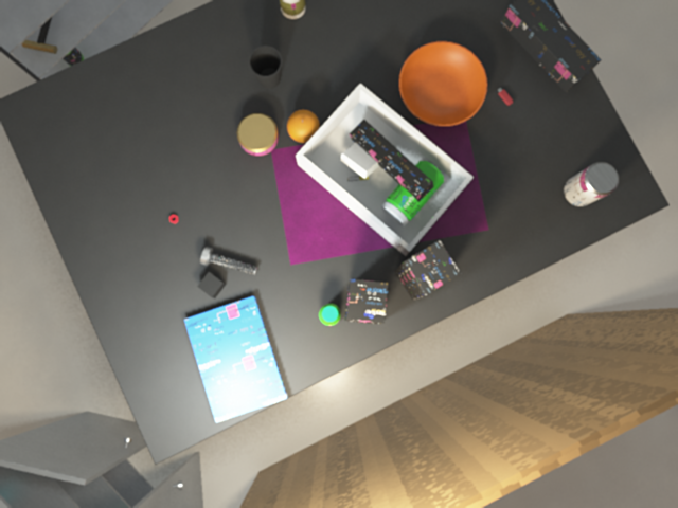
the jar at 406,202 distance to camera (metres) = 1.3
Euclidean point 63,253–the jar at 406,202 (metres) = 0.7
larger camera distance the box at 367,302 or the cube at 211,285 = cube
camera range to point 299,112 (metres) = 1.3
